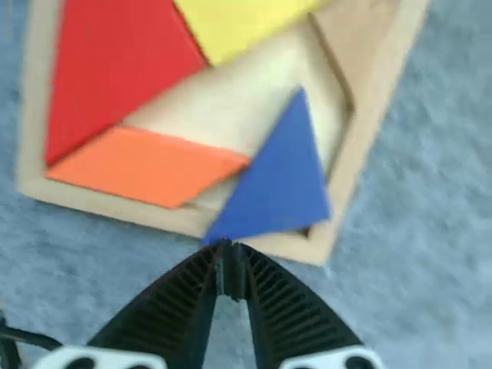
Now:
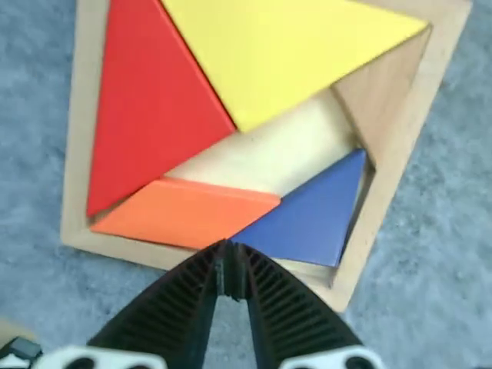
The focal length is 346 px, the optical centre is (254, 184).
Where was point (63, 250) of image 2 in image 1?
[20, 201]
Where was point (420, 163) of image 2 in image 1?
[405, 101]
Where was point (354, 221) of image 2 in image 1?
[334, 164]
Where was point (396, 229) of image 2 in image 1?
[379, 173]
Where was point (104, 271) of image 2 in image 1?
[67, 227]
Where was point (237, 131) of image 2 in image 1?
[207, 64]
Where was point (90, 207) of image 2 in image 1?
[45, 151]
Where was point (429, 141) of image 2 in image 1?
[414, 74]
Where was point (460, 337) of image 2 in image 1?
[447, 291]
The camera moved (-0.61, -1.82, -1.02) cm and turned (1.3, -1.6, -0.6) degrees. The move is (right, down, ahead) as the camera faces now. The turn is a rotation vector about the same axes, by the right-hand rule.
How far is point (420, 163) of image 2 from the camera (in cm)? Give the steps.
Same point in image 1: (405, 101)
Lens distortion: small
Corrected for the turn = (405, 101) rotated by (-1.3, 1.6, 0.6) degrees = (417, 110)
Parallax in y = 110 - 163 = -53 px
Pixels from centre = 110 - 184 = -74 px
Depth = (focal length × move down - pixels from centre × move ahead) / parallax = (346 × (-1.82) - (-74) × (-1.02)) / (-53) = (-629.72 - 75.48) / (-53) = -705.2 / (-53) = 13.3 cm
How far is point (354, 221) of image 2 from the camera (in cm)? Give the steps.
Same point in image 1: (334, 164)
Lens distortion: small
Corrected for the turn = (334, 164) rotated by (-1.3, 1.6, 0.6) degrees = (344, 173)
Parallax in y = 173 - 221 = -48 px
Pixels from centre = 173 - 184 = -11 px
Depth = (focal length × move down - pixels from centre × move ahead) / parallax = (346 × (-1.82) - (-11) × (-1.02)) / (-48) = (-629.72 - 11.22) / (-48) = -640.94 / (-48) = 13.4 cm
